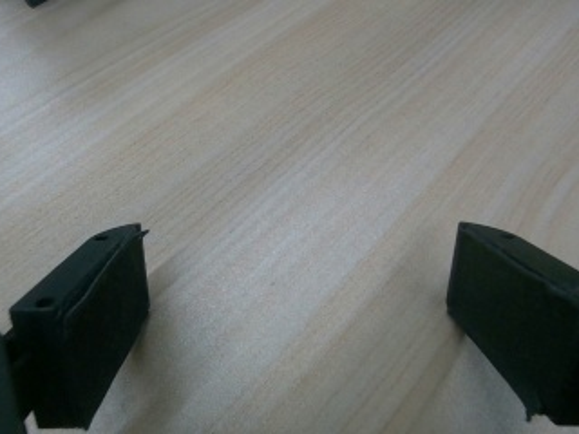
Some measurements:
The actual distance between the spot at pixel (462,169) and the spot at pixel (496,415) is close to 2.8 inches.
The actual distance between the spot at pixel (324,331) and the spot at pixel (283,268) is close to 0.8 inches.
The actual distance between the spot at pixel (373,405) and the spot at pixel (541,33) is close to 6.4 inches.
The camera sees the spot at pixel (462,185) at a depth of 5.0 inches.
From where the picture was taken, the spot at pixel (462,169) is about 5.1 inches away.
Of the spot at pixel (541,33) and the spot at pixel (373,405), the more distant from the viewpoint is the spot at pixel (541,33).
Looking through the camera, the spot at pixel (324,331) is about 4.0 inches away.
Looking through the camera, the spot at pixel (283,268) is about 4.3 inches away.
